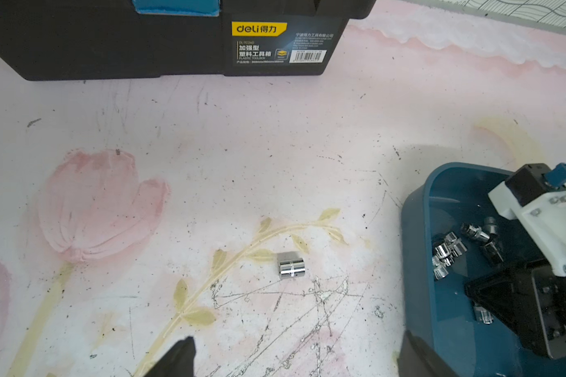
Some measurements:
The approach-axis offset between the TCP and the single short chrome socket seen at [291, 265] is 15.7 centimetres.
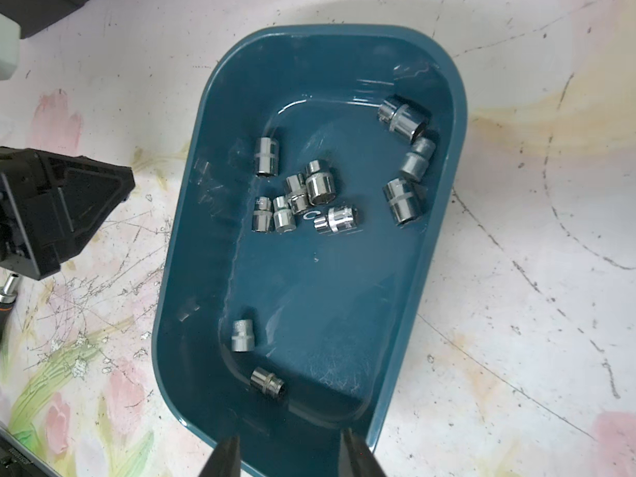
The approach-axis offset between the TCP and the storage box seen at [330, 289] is 15.9 centimetres.
